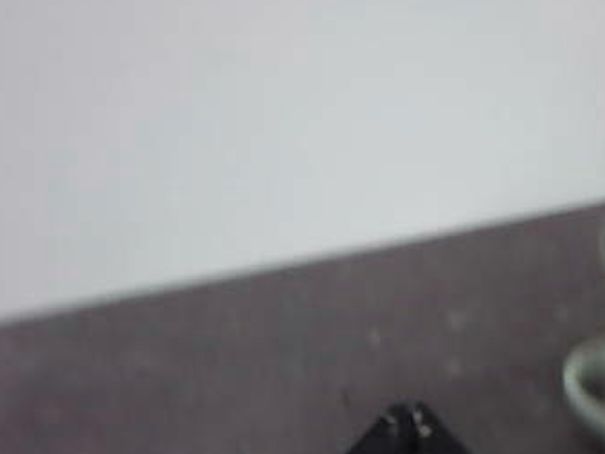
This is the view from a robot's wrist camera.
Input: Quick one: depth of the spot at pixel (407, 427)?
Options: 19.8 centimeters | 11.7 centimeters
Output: 11.7 centimeters
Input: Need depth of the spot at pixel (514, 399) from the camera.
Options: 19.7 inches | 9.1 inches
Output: 19.7 inches
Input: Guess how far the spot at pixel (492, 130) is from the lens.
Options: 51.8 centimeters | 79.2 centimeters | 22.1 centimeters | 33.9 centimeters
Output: 79.2 centimeters
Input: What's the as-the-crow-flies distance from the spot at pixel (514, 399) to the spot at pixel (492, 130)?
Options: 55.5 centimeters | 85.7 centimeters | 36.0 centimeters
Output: 36.0 centimeters
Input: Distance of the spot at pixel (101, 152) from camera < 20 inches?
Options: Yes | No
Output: No
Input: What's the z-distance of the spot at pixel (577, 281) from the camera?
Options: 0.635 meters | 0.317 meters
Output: 0.635 meters
